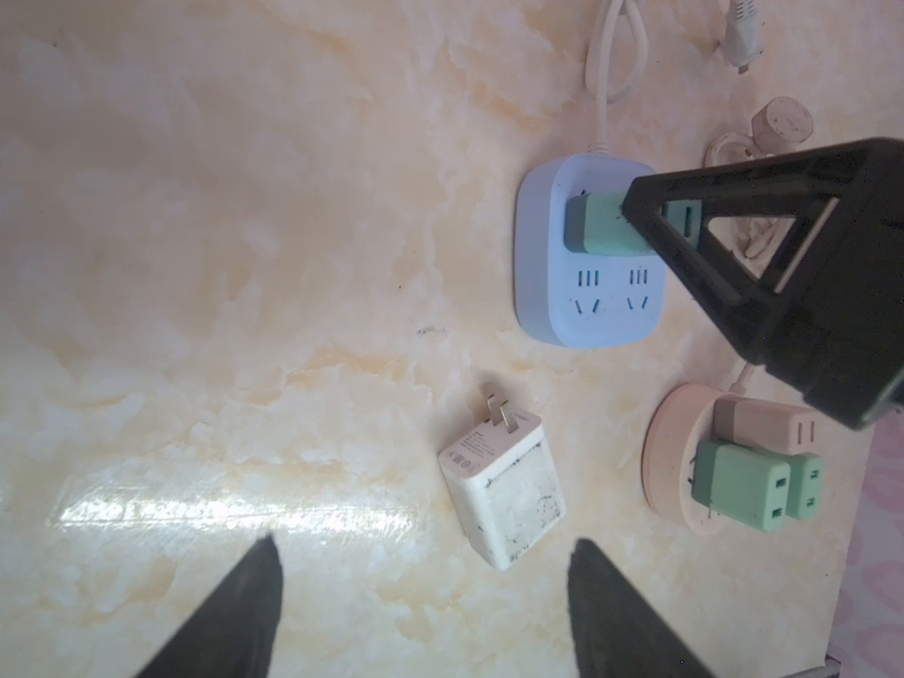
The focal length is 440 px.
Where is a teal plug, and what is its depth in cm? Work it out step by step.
Position in the image: (742, 477)
Endpoints: (733, 518), (749, 448)
Size in the image = sqrt((749 - 733)^2 + (518 - 448)^2) = 72 px
Actual size ≈ 4.3 cm
Distance from the camera = focal length * actual size / size in the image = 440 * 4.3 / 72 = 26.3 cm
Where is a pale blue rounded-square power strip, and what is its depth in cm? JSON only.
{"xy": [586, 299], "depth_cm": 23.4}
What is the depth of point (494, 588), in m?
0.261
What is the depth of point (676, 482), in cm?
29.9
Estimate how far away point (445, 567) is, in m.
0.242
